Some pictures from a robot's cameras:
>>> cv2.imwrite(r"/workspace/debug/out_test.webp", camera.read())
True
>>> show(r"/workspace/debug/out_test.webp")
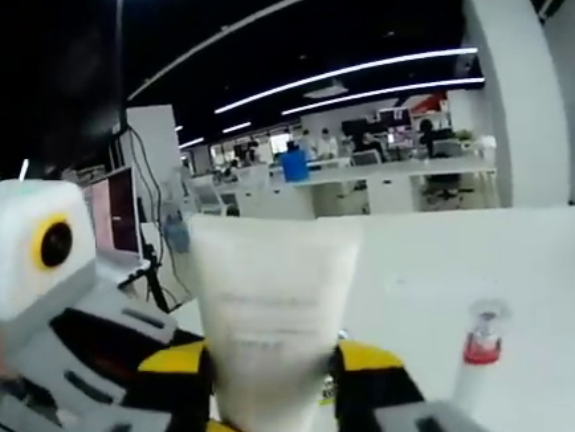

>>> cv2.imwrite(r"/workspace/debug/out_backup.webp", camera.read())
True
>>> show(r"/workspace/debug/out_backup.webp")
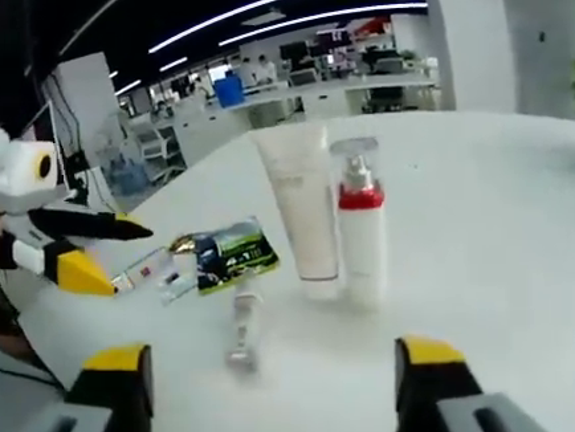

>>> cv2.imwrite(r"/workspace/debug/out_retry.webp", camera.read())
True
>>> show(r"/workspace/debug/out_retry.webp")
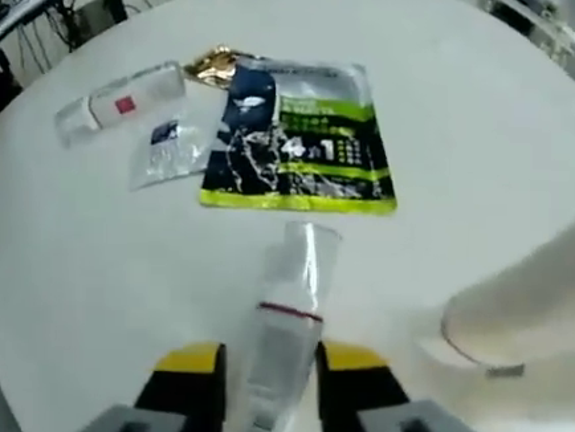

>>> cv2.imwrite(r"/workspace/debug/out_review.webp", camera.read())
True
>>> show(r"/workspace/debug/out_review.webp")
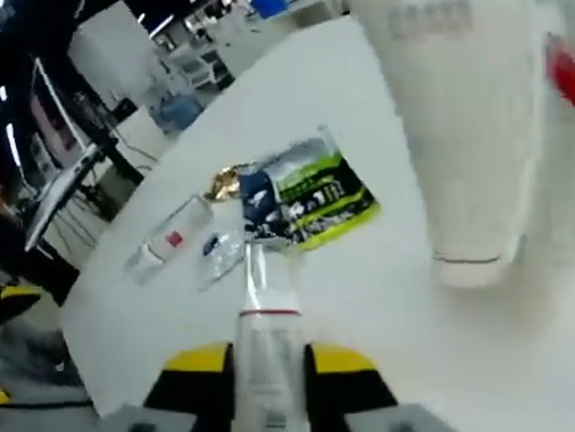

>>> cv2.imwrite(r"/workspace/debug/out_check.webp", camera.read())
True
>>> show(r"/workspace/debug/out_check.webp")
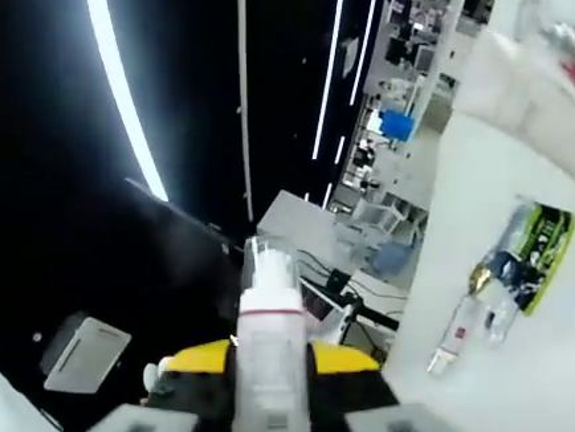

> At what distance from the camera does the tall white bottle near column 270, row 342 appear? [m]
0.10
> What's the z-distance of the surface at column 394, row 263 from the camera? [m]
3.66
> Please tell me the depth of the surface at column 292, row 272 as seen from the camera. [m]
0.12
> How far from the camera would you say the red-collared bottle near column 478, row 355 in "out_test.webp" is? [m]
0.18
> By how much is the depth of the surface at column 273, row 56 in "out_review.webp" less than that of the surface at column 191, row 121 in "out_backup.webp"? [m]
2.07
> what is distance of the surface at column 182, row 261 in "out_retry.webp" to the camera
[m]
0.14
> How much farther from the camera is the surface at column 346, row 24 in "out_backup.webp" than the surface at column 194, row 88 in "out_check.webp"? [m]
2.19
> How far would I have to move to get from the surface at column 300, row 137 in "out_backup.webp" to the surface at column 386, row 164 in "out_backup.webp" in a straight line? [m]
0.41
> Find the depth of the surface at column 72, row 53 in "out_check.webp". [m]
1.16
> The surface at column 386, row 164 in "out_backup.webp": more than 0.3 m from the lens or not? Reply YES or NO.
YES
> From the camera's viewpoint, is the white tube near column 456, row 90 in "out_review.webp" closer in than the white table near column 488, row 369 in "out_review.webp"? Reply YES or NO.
YES
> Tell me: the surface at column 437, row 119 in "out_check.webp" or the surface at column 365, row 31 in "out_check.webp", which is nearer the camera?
surface at column 437, row 119 in "out_check.webp"
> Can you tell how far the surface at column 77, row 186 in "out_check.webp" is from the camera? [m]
1.71
